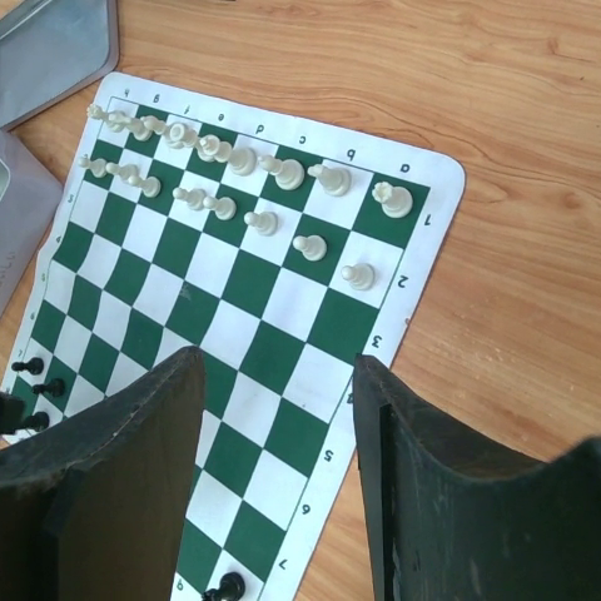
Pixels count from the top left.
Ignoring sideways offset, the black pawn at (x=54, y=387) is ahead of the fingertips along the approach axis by 14.4cm.
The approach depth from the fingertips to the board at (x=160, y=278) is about 18.5cm.
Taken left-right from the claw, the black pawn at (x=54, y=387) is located 19.6cm left.
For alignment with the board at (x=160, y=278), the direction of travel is left.
